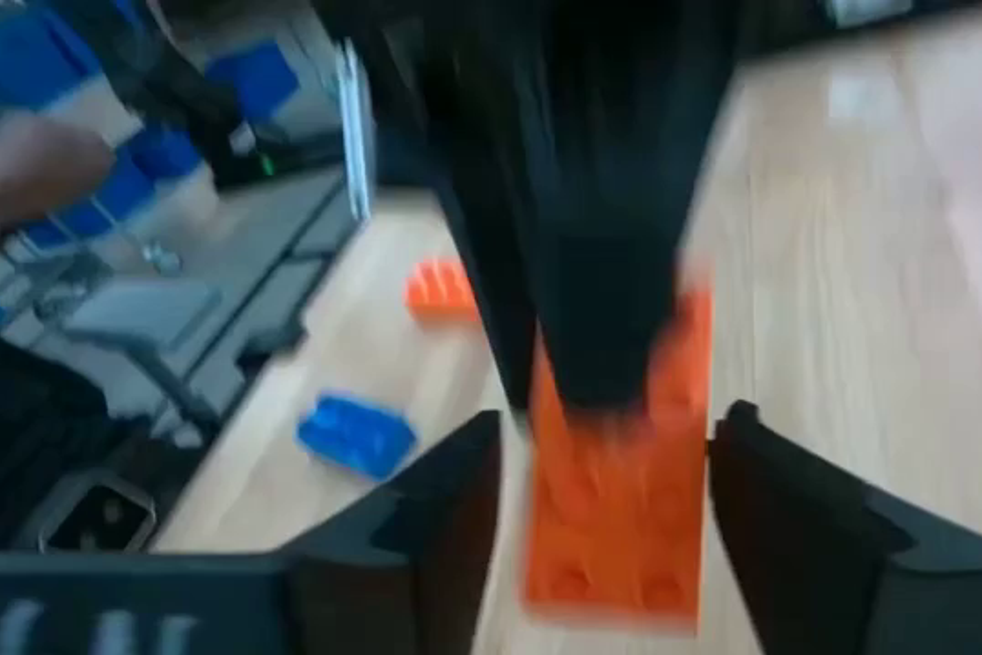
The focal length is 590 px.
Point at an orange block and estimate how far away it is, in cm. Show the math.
Pixel: (619, 466)
Edge pixels: (535, 450), (703, 459)
Size in the image = sqrt((703 - 535)**2 + (459 - 450)**2) = 168 px
Physical size ~ 2.9 cm
Depth = focal length * physical size / size in the image = 590 * 2.9 / 168 = 10.2 cm
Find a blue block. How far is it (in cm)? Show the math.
Pixel: (355, 435)
Edge pixels: (344, 466), (368, 405)
Size in the image = sqrt((368 - 344)**2 + (466 - 405)**2) = 66 px
Physical size ~ 3.3 cm
Depth = focal length * physical size / size in the image = 590 * 3.3 / 66 = 29.5 cm
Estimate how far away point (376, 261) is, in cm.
45.6
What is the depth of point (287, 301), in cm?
225.4
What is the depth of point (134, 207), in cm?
292.7
